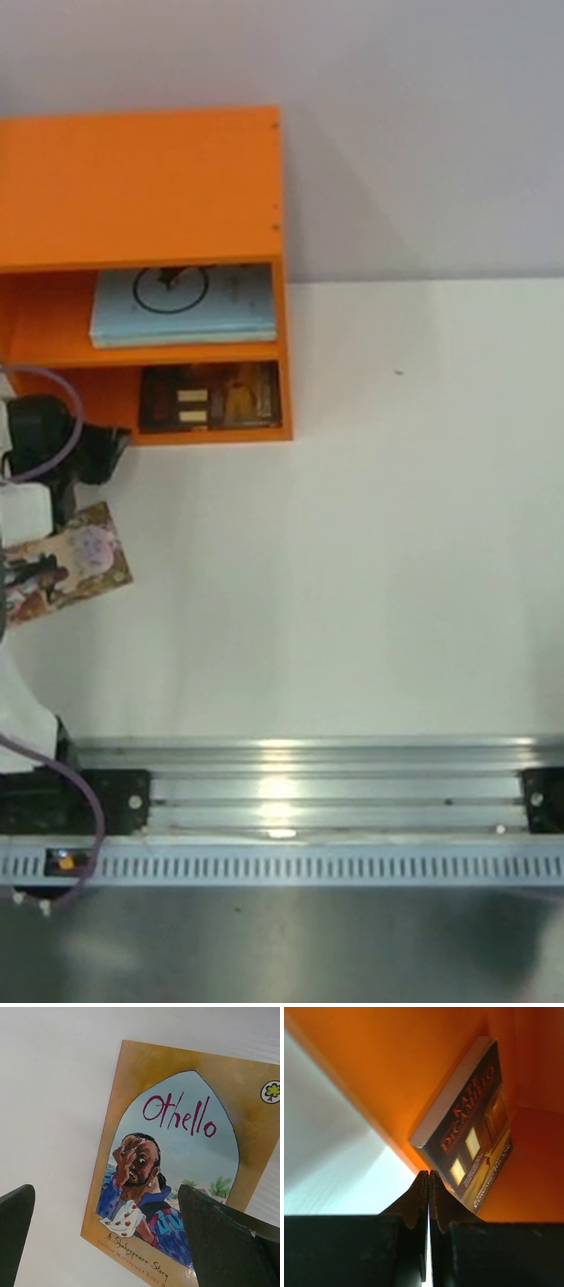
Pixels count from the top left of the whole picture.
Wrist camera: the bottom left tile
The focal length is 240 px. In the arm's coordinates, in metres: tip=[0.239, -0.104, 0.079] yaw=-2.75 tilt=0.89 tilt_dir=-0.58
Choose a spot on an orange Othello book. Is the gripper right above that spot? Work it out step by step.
Orange Othello book: at (186, 1161)
Going straight down, the gripper lands at: (151, 1169)
Gap right in the image ≈ 0.028 m
Gap up in the image ≈ 0.010 m
Image right, in the arm's axes = (cos(yaw), sin(yaw)) = (cos(-2.75), sin(-2.75)) = (-0.924, -0.382)
Image up, in the arm's axes = (-sin(yaw), cos(yaw)) = (0.382, -0.924)
Move = gap right × image right + gap up × image up = 0.028 × (-0.924, -0.382) + 0.010 × (0.382, -0.924) = (-0.022, -0.020) m
Target = tip + move = (0.239, -0.104) + (-0.022, -0.020) = (0.217, -0.124) m
Distance to move = √((-0.022)² + (-0.020)²) = 0.030 m
Lined up (within 0.02 m)? 0.030 ≥ 0.02, so no
